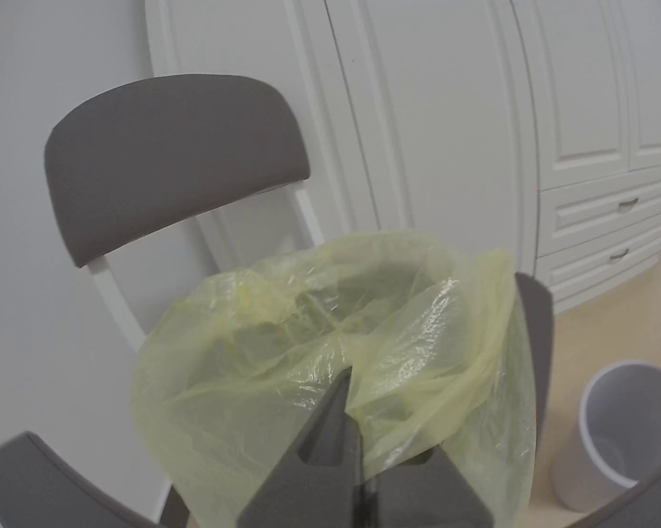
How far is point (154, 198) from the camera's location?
0.879 ft

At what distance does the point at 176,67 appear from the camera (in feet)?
1.264

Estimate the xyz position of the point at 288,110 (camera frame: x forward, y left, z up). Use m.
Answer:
(0.385, 0.081, 0.267)

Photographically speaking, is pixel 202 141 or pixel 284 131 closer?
pixel 202 141

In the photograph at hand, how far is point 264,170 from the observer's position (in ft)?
1.192

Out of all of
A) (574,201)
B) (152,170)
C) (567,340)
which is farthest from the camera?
(567,340)

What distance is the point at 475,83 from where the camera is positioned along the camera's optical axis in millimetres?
355

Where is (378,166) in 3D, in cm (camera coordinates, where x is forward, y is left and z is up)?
(45.4, -9.1, 19.3)

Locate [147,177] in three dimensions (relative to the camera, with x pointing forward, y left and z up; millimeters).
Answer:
(257, 229, 100)

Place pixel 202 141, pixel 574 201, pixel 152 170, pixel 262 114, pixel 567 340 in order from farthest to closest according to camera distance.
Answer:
pixel 567 340, pixel 574 201, pixel 262 114, pixel 202 141, pixel 152 170

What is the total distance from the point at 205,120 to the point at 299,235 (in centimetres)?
29.3

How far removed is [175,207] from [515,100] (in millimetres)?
645

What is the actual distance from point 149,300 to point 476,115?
887mm

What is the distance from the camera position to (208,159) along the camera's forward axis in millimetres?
307

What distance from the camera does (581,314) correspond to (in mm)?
551

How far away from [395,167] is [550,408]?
2.239 ft

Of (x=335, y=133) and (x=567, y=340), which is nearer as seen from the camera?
(x=335, y=133)

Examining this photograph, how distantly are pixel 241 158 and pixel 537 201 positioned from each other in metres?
0.634

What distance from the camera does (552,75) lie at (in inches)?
12.17

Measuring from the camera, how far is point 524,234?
487mm

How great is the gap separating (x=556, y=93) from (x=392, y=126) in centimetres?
41.0

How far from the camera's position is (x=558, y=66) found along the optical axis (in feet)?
0.969

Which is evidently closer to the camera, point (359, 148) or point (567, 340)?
point (359, 148)
